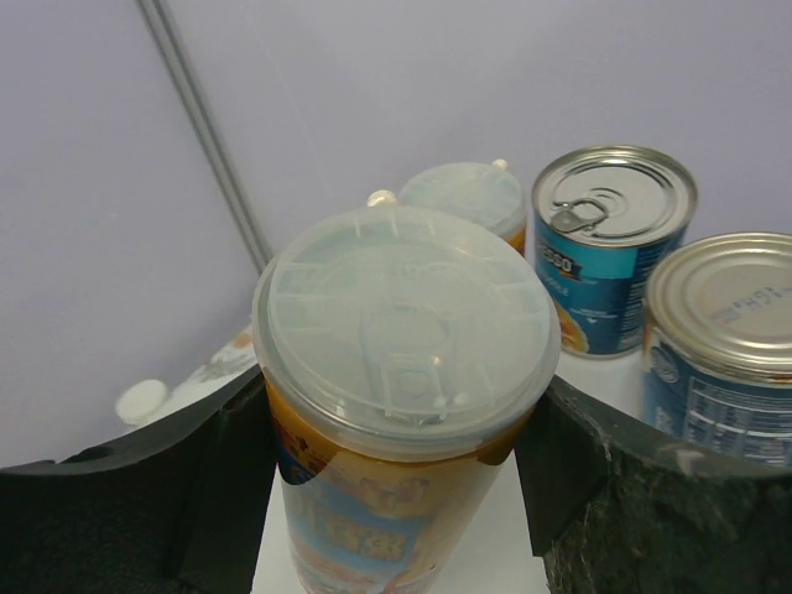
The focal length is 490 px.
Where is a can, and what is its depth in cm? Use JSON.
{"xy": [614, 207], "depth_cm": 26.3}
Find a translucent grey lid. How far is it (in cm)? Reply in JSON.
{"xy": [405, 328], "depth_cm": 9.7}
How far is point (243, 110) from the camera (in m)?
0.719
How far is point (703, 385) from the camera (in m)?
0.190
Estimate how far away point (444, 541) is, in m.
0.129
